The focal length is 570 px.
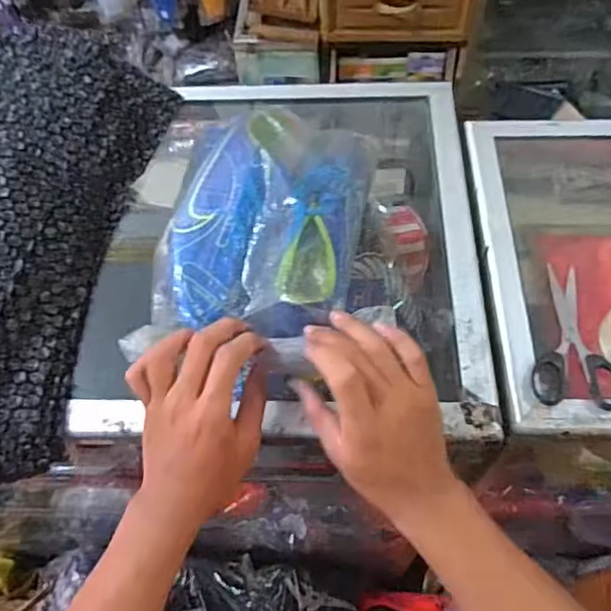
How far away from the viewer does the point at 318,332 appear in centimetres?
43.4

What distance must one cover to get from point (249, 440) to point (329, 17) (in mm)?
1460

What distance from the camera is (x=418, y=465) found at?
402 mm

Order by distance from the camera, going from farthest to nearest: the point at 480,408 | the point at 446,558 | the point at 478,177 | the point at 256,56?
the point at 256,56, the point at 478,177, the point at 480,408, the point at 446,558

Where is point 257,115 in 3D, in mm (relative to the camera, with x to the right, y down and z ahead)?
(-45, -180, 550)

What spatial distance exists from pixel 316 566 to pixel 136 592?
80.0 centimetres

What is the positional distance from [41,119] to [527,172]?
1.619 metres

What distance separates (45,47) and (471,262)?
0.511 meters

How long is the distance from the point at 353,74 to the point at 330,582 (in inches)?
55.78

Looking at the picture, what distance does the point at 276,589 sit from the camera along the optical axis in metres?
1.033

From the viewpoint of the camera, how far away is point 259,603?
3.267 feet

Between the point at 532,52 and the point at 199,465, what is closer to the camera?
the point at 199,465

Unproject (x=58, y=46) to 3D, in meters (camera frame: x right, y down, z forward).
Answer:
(-0.270, -0.284, 0.644)

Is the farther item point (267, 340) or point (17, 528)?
point (17, 528)

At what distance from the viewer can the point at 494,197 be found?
0.616 metres

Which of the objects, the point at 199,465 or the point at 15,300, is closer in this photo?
the point at 199,465

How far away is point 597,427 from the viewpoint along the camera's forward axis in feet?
1.594

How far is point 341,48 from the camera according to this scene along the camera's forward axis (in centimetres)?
167.8

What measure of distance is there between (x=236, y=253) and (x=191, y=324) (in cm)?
7.1

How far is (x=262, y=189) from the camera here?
19.82 inches

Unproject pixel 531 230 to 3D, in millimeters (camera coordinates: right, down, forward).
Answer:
(315, -104, 799)

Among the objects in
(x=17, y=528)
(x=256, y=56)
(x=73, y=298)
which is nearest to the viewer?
(x=73, y=298)

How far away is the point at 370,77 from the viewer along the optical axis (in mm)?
1800
